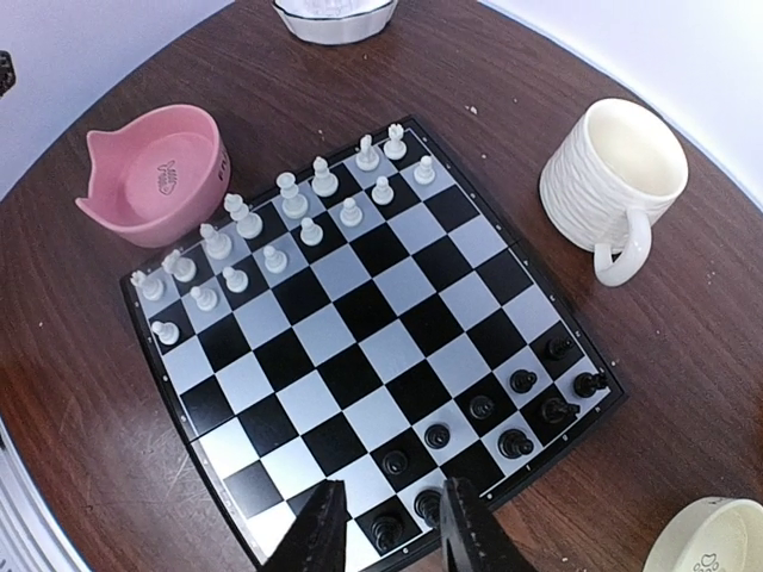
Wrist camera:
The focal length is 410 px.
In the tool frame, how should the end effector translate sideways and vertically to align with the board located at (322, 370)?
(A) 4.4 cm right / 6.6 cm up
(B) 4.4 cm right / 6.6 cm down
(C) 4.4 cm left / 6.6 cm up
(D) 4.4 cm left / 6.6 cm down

(D)

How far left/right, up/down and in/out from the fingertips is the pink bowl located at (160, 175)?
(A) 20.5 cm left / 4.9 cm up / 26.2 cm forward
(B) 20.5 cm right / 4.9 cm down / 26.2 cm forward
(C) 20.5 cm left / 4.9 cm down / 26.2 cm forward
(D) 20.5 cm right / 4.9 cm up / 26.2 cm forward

(A)

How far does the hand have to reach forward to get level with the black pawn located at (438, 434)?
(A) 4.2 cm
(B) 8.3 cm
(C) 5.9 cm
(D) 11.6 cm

(D)

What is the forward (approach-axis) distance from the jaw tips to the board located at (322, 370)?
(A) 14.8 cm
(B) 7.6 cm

(A)

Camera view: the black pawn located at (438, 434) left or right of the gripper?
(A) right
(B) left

(A)

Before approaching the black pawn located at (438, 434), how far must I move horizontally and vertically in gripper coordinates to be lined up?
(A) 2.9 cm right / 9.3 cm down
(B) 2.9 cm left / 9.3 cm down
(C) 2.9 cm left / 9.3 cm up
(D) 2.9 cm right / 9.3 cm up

(A)

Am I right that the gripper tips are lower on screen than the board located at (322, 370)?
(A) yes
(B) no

(A)

